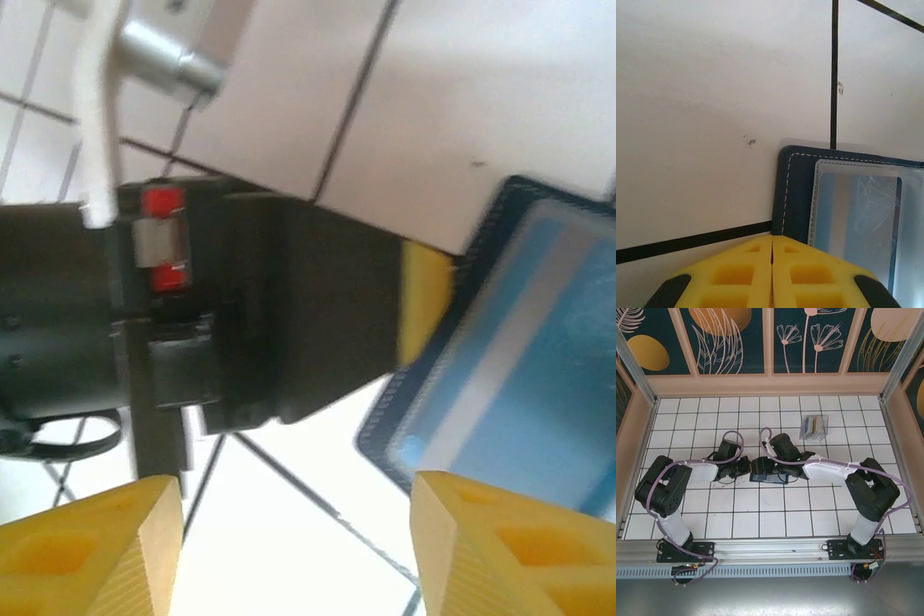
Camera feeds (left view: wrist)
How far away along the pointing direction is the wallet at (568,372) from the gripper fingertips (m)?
Around 0.047 meters
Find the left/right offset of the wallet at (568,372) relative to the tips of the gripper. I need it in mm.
74 millimeters to the right
